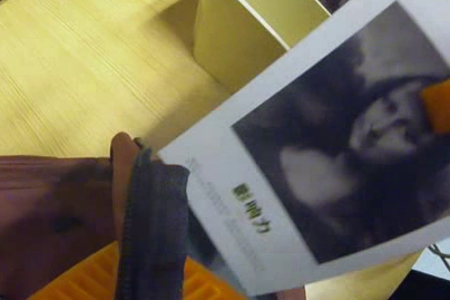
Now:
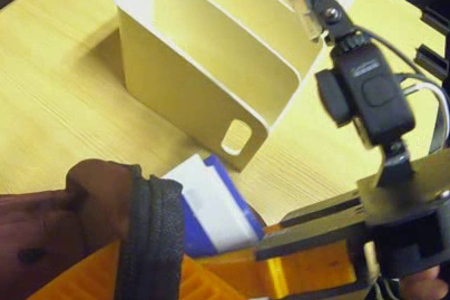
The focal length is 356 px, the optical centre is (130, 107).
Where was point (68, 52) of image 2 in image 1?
[135, 13]
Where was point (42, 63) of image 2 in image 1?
[107, 20]
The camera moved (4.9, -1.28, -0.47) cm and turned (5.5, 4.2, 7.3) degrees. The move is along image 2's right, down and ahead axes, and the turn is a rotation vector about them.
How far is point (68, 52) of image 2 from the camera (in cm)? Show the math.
Match in image 1: (135, 13)
Lens distortion: too large to triangulate
Depth by eye ≈ 56.8 cm
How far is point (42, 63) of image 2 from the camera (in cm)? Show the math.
Match in image 1: (107, 20)
Lens distortion: too large to triangulate
Depth by eye ≈ 55.6 cm
